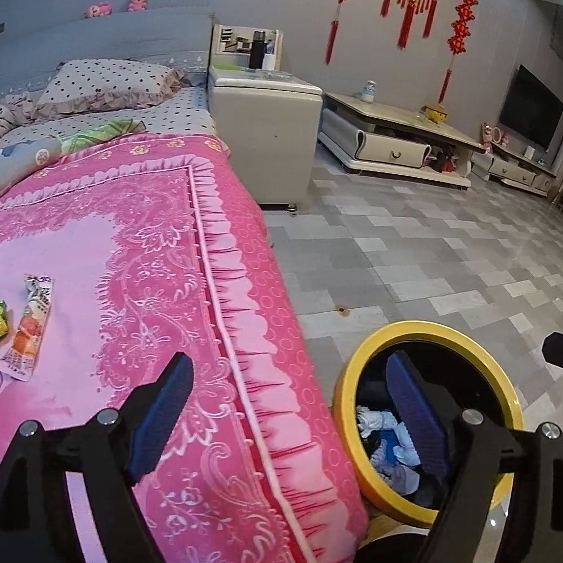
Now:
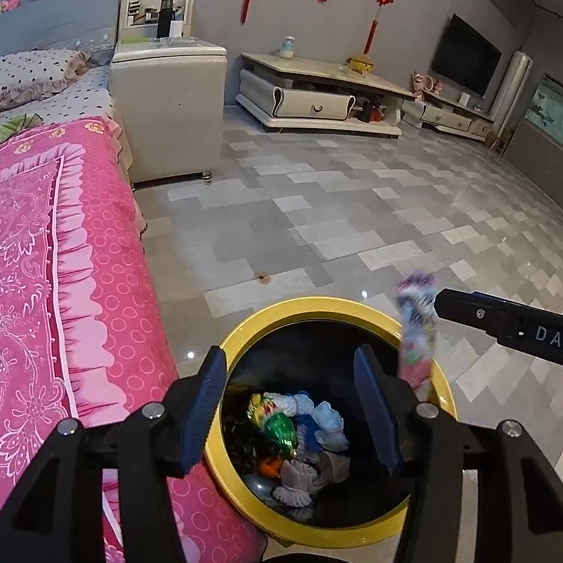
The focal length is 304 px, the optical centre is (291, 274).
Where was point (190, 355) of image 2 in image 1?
hidden
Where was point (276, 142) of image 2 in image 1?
[356, 183]
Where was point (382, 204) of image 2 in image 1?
[452, 254]
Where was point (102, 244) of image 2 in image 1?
[251, 251]
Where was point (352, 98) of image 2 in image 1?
[428, 147]
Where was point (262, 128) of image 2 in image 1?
[343, 168]
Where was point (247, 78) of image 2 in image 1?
[329, 117]
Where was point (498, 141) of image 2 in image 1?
[559, 196]
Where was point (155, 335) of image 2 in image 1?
[302, 335]
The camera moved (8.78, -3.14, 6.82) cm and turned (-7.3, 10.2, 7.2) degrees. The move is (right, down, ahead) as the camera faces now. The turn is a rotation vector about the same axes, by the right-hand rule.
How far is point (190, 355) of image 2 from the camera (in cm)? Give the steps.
Match in image 1: hidden, so can't triangulate
Depth by eye ~ 74.5 cm
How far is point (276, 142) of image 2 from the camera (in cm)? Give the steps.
Match in image 1: (356, 183)
Lens distortion: too large to triangulate
Depth by eye ~ 174.3 cm
